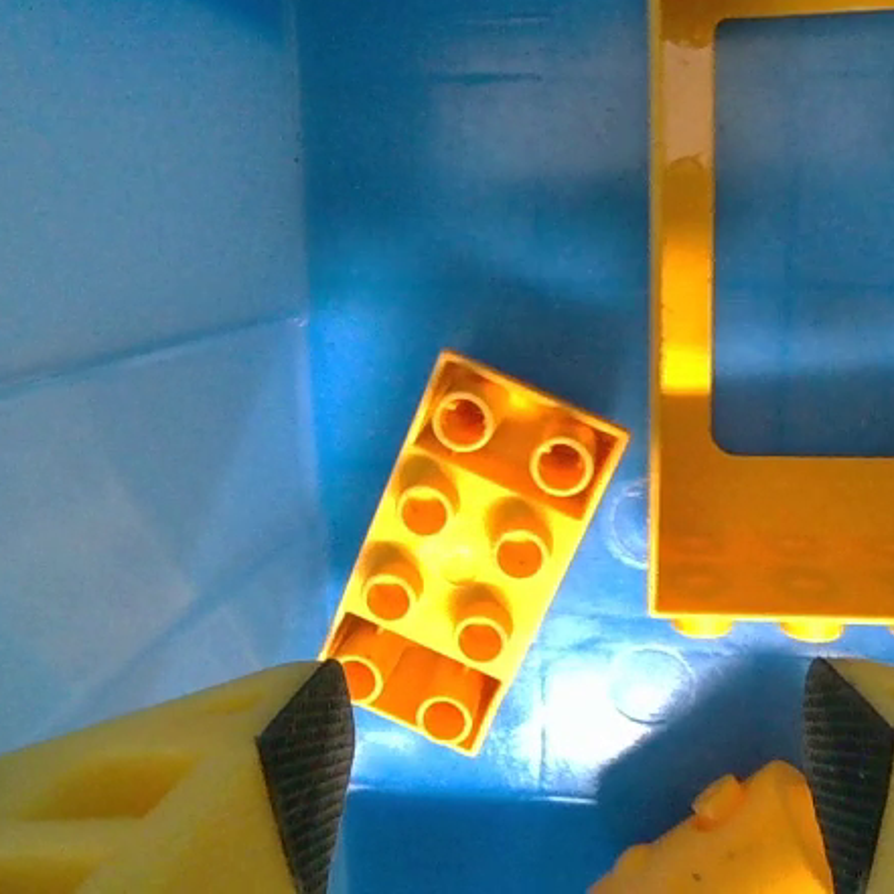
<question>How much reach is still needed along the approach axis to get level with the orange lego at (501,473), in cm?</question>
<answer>Around 3.7 centimeters</answer>
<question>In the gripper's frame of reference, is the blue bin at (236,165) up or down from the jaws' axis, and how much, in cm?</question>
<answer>Up 5.3 centimeters</answer>
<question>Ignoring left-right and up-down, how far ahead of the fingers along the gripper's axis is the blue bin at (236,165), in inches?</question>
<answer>Around 2.1 inches</answer>
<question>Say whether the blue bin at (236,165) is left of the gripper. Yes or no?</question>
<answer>Yes</answer>
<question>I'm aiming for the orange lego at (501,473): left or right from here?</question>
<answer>Left</answer>
